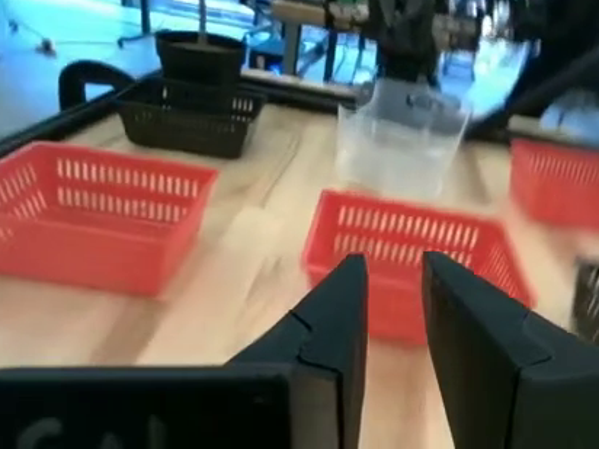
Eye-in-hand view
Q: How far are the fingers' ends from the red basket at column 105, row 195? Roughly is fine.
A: about 0.36 meters
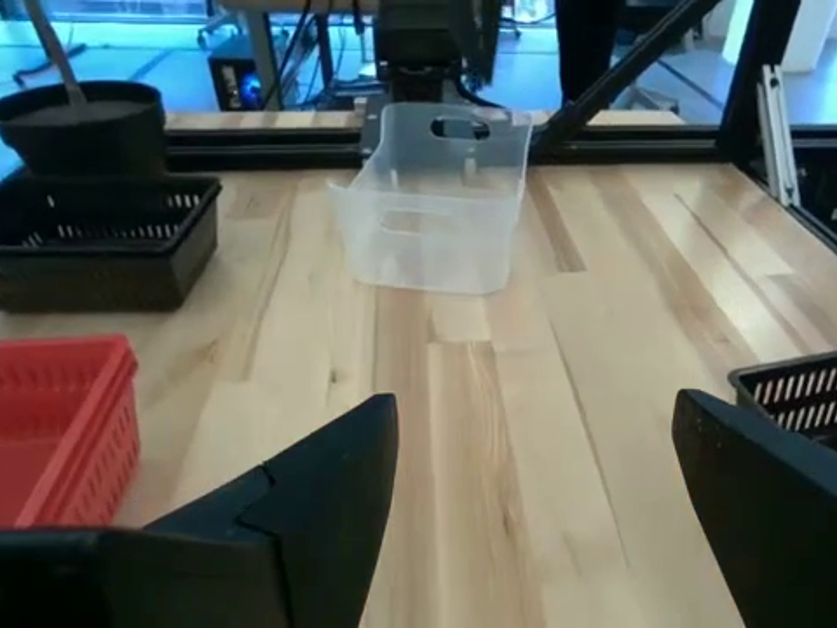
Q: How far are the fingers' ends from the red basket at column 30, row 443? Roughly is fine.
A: about 0.30 meters
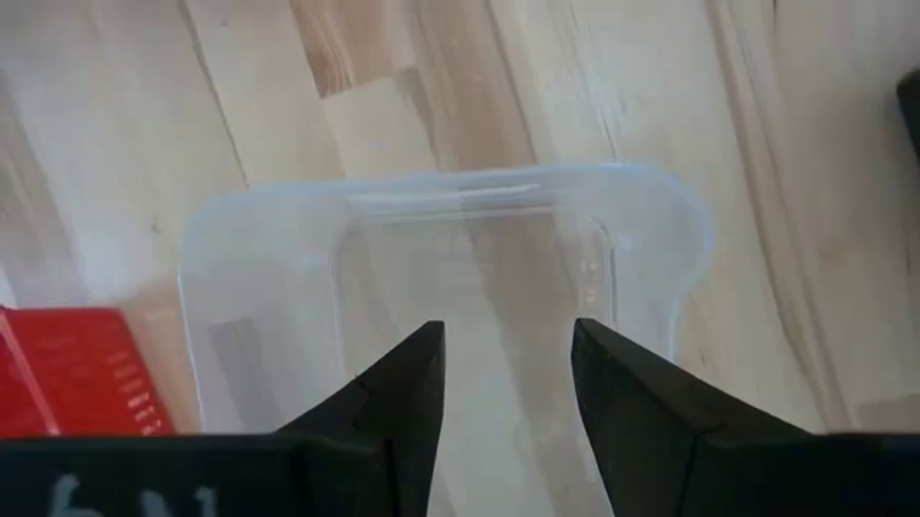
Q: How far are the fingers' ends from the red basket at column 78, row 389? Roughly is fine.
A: about 0.18 meters
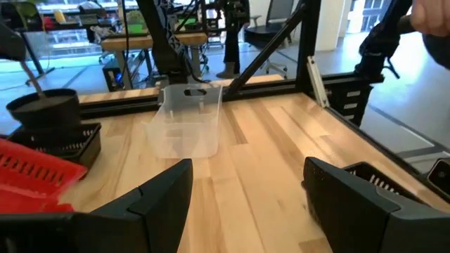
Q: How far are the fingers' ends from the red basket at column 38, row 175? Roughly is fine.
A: about 0.25 meters
